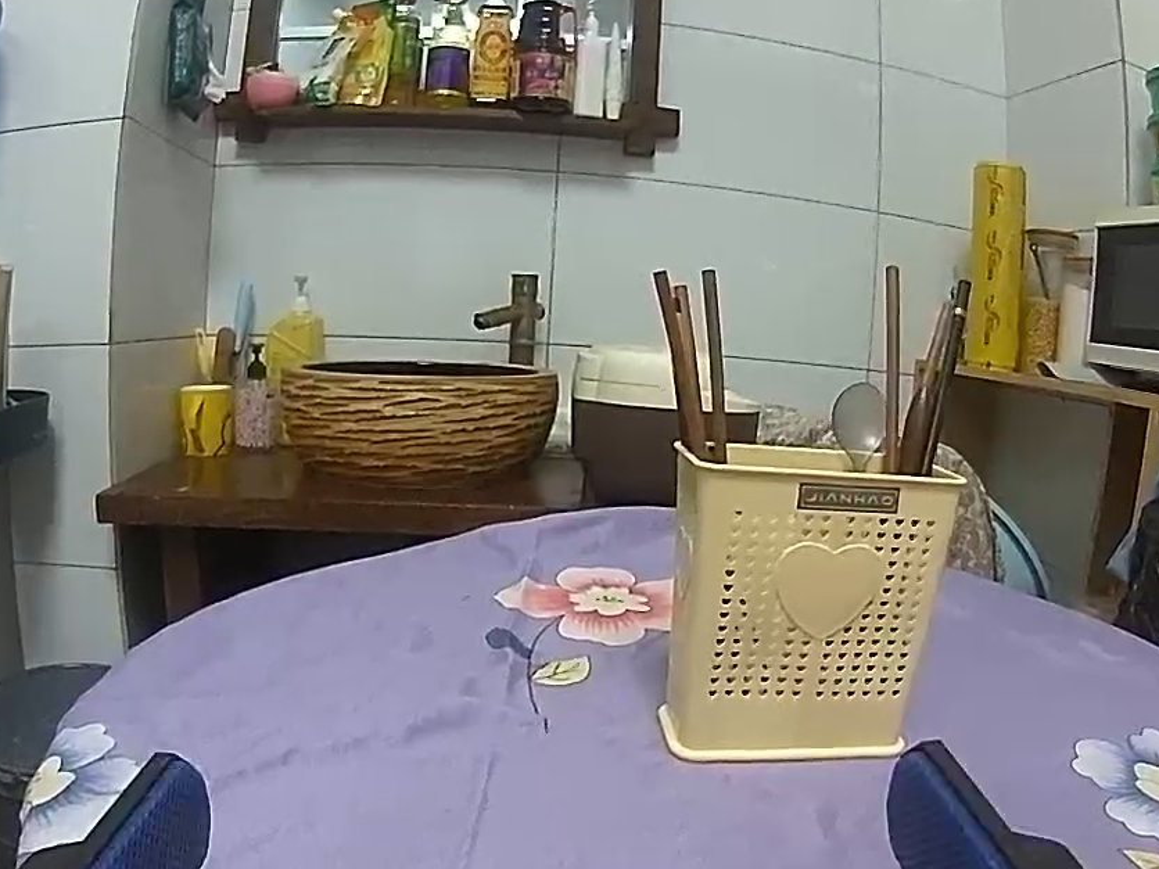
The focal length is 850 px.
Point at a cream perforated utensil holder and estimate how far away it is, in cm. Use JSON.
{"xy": [810, 567], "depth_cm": 39.4}
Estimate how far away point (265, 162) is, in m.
1.306
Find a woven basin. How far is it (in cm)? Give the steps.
Location: (372, 417)
Opposite edges: (419, 362), (419, 481)
Size in pixels = 481 - 362 = 119 px
Physical size ≈ 14.4 cm
Depth = focal length * physical size / size in pixels = 850 * 14.4 / 119 = 102.9 cm
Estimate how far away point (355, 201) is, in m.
1.338
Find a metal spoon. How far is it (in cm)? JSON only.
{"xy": [857, 417], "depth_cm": 44.1}
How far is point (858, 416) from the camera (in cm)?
44.1
